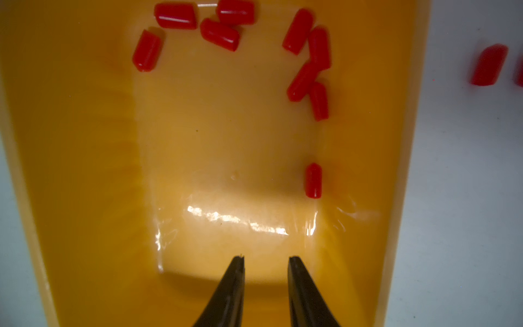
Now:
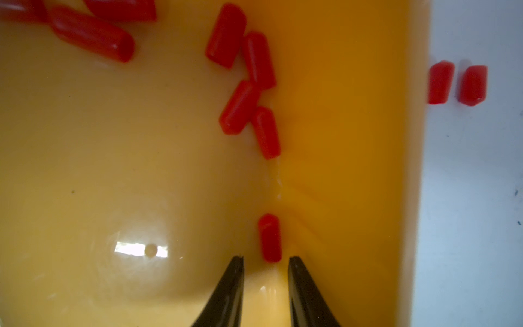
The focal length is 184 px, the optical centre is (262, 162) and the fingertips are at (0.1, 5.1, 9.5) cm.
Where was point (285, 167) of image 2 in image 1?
[331, 128]
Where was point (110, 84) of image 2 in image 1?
[225, 66]
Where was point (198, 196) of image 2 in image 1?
[267, 143]
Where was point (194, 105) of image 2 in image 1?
[272, 80]
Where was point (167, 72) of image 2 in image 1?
[258, 58]
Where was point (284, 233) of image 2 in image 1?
[323, 178]
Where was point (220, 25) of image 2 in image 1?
[295, 25]
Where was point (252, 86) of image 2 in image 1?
[312, 67]
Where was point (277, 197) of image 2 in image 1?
[322, 151]
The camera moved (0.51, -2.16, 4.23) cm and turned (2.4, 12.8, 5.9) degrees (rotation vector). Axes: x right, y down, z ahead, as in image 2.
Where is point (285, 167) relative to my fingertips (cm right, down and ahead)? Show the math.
Same point in image 1: (331, 128)
Lens distortion: small, but non-square pixels can throw off triangulation
Depth by eye ≈ 9.5 cm
Right of the camera = (x - centre x) · depth / focal length = (285 - 262) · 9.5 / 184 = 1.2 cm
Down from the camera = (y - centre y) · depth / focal length = (167 - 162) · 9.5 / 184 = 0.3 cm
Offset = (right, down, depth) - fingertips = (1.2, 0.3, 9.5) - (0.1, 5.1, 9.5) = (1.1, -4.8, 0.0) cm
Between the fingers? no
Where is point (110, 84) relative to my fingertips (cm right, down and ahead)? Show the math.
Same point in image 1: (225, 66)
Lens distortion: small
Corrected for the turn = (225, 66) rotated by (-2.4, -12.8, -5.9) degrees = (171, 75)
Disparity in x = 171 - 110 = 61 px
Pixels from centre = 171 - 262 = -91 px
Depth = (focal length · move right - pixels from centre · move ahead) / disparity = (184 · 0.51 - (-91) · 4.23) / 61 = (93.84 - (-384.93)) / 61 = 478.77 / 61 = 7.8 cm
Right of the camera ≈ -6.5 cm
Down from the camera ≈ -3.1 cm
Offset = (right, down, depth) - fingertips = (-6.5, -3.1, 7.8) - (0.1, 5.1, 9.5) = (-6.6, -8.2, -1.7) cm
Between the fingers? no
